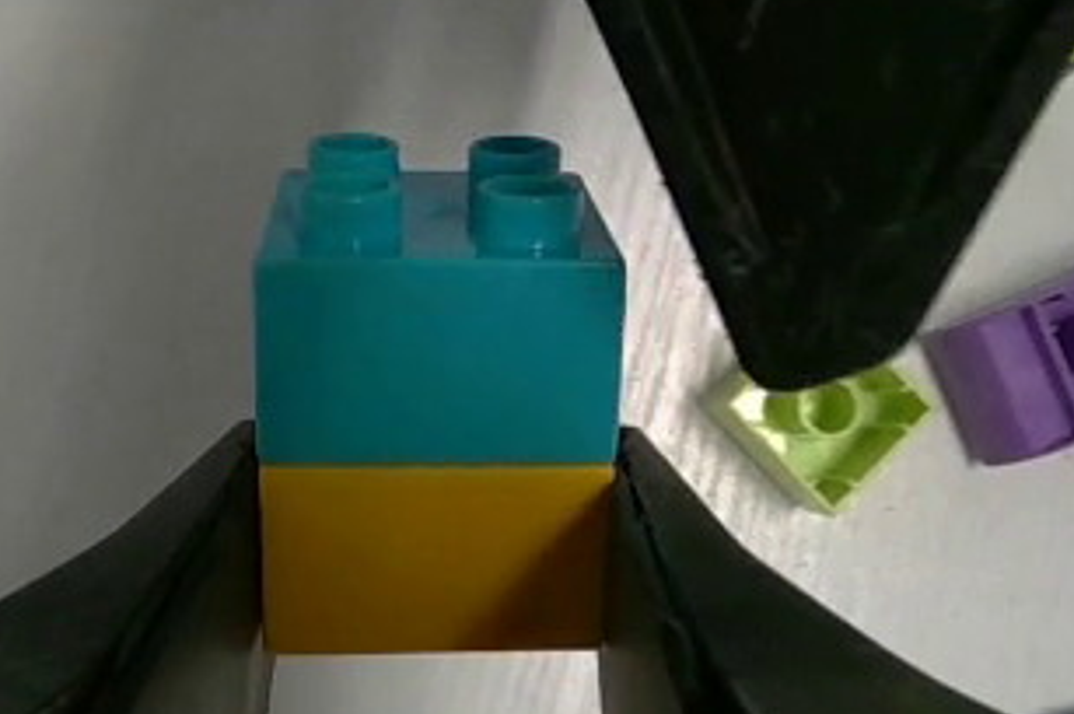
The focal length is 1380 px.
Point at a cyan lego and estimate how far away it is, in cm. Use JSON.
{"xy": [435, 306], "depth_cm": 11.5}
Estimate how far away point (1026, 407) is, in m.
0.283
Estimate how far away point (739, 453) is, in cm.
29.7
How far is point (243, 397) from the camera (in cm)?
29.0
